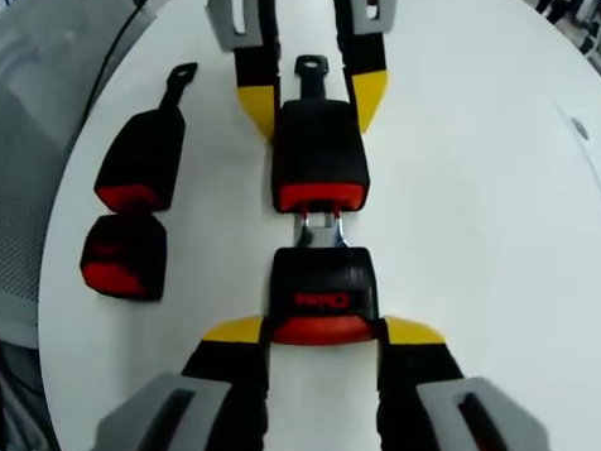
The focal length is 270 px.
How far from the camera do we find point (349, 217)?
0.154m

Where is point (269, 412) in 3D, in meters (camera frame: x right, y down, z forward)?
(-0.017, 0.099, 0.115)

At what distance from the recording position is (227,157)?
17.0cm

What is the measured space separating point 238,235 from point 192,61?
0.195 m

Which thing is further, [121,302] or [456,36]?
[456,36]

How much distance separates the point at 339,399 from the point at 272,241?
9.5 cm

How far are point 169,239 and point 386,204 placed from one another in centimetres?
13.4

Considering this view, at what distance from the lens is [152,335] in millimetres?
128

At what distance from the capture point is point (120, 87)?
0.207 m

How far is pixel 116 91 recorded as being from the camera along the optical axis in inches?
8.05

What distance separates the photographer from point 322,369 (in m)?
0.124

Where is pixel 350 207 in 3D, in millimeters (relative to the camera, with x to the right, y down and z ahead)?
(27, -9, 142)

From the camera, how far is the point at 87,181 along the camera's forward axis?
0.165m

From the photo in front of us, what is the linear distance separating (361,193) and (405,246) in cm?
4.4

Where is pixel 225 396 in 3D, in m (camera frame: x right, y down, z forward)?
(-0.020, 0.045, 0.057)

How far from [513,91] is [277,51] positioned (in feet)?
0.932

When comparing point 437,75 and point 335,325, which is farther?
point 437,75

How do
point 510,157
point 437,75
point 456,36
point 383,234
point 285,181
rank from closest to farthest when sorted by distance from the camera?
point 285,181
point 383,234
point 510,157
point 437,75
point 456,36

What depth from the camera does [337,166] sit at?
13.1 centimetres

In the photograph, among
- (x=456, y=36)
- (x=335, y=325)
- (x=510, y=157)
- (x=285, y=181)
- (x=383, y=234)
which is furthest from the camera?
(x=456, y=36)

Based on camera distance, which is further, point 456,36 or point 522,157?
point 456,36

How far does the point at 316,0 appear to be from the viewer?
0.271m

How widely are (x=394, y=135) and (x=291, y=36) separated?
6.44 inches
